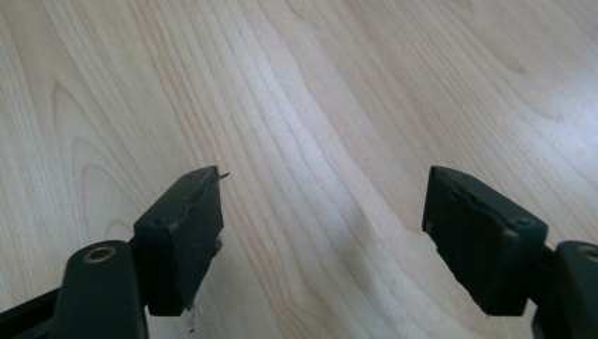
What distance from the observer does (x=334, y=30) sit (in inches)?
6.75

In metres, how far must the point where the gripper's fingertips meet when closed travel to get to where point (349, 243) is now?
0.043

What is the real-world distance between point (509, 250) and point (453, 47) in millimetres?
145

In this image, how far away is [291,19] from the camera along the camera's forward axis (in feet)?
0.562

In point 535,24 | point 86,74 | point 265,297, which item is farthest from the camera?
point 535,24

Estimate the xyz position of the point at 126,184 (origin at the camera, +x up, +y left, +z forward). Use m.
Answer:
(-0.007, 0.080, 0.141)

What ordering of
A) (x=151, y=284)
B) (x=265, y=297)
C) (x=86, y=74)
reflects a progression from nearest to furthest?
1. (x=151, y=284)
2. (x=265, y=297)
3. (x=86, y=74)

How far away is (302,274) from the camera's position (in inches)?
5.40

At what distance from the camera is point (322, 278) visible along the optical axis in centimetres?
13.7

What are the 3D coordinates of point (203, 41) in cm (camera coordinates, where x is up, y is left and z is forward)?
(6.8, 5.1, 16.3)

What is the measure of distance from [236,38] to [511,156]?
15.9 centimetres

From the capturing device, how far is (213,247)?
0.298 feet

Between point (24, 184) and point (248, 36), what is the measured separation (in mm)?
128

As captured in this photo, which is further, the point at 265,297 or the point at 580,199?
the point at 580,199

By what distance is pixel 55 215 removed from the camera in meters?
0.135

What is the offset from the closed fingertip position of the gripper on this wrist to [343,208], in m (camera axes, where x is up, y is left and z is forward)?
(-0.012, -0.013, 0.034)

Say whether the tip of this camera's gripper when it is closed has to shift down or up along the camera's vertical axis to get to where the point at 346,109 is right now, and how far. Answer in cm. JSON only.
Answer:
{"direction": "up", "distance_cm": 3.8}

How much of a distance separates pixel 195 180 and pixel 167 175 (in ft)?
0.210

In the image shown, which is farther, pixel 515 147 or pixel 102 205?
pixel 515 147

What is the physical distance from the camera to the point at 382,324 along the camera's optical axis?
0.440 feet

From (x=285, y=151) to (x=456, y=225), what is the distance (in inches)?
3.41

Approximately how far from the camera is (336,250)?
14.1cm

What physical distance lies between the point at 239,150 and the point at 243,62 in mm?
49

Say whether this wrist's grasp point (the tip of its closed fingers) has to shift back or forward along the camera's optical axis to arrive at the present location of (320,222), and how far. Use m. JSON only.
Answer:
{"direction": "forward", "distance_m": 0.031}

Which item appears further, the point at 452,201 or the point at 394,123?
the point at 394,123

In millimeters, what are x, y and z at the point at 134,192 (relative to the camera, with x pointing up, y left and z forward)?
(-11, 75, 140)

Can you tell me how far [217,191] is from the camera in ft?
0.308
